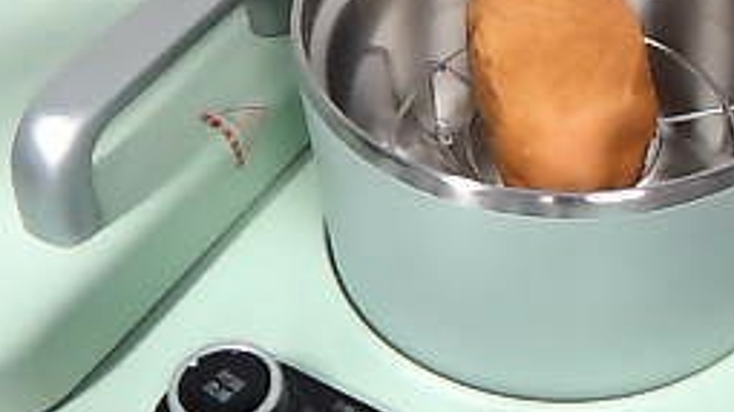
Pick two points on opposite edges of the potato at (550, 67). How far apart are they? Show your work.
Actual size ≈ 4.9 cm
Opposite edges: (473, 75), (648, 57)
Apparent size = √((648 − 473)² + (75 − 57)²) = 176 px
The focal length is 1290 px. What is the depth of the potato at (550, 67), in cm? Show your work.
Distance from the camera = focal length × actual size / apparent size = 1290 × 4.9 / 176 = 35.9 cm
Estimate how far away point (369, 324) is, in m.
0.403
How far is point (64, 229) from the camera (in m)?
0.382
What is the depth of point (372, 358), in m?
0.394
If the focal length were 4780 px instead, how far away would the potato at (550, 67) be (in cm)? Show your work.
Distance from the camera = focal length × actual size / apparent size = 4780 × 4.9 / 176 = 133.1 cm
